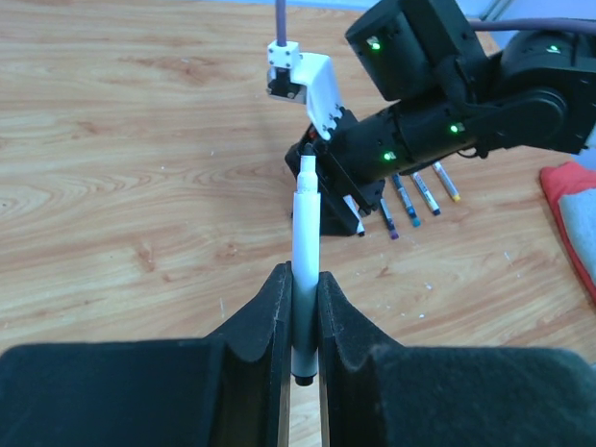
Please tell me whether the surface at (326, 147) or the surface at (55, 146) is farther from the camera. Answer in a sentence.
The surface at (55, 146) sits farther back.
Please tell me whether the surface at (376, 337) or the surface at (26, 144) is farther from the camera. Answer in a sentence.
The surface at (26, 144) sits farther back.
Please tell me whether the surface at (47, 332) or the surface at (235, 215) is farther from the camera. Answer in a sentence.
The surface at (235, 215) sits farther back.
